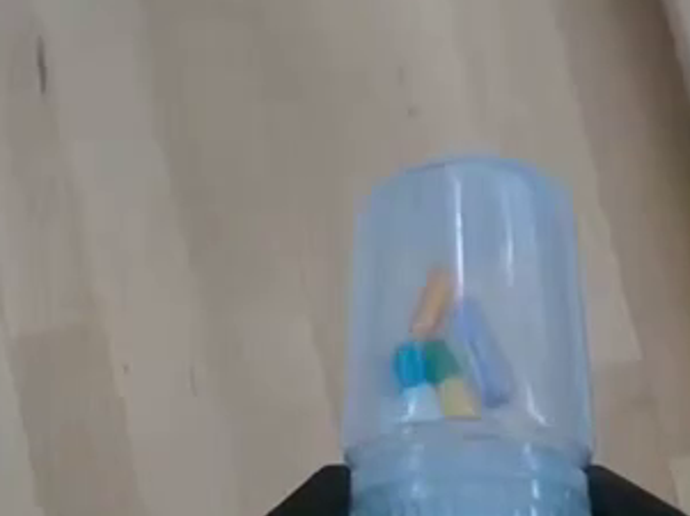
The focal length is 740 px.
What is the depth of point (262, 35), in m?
0.346
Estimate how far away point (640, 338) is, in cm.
32.9
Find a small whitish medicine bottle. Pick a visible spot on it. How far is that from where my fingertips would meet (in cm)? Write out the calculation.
Where the fingertips would meet: pixel (453, 487), depth ≈ 10.9 cm
Small whitish medicine bottle: pixel (468, 411), depth ≈ 9.3 cm
Ahead = object depth - fingertip depth = 9.3 - 10.9 = -1.6 cm
Right of the fingertips ≈ 0.0 cm
Down from the fingertips ≈ -1.2 cm
Distance = sqrt(ahead^2 + right^2 + down^2) = sqrt((-1.6)^2 + 0.0^2 + (-1.2)^2) = 2.0 cm
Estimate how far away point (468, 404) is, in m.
0.094
